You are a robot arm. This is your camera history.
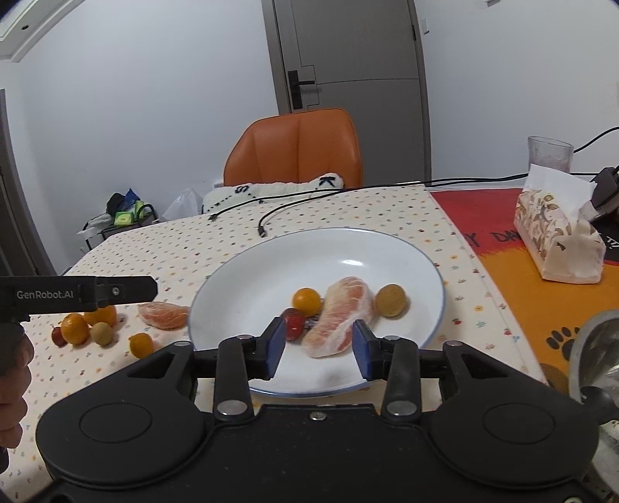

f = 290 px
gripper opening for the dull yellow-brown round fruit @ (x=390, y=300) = 2.7 cm
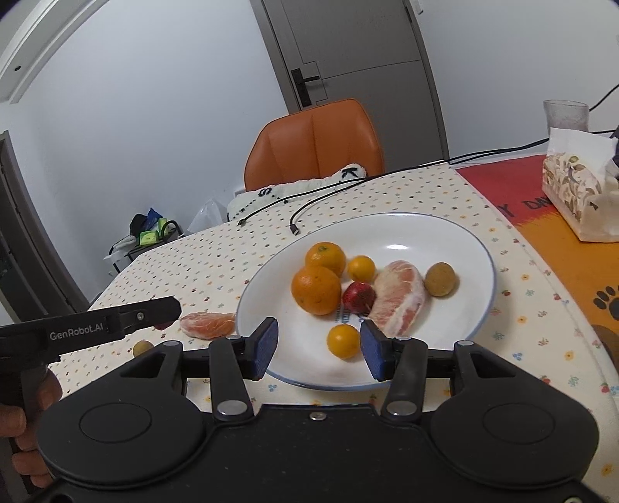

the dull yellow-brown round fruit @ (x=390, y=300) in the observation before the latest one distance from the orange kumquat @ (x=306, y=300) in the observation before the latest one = 6.8 cm
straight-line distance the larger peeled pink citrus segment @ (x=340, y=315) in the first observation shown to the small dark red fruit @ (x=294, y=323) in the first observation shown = 3.6 cm
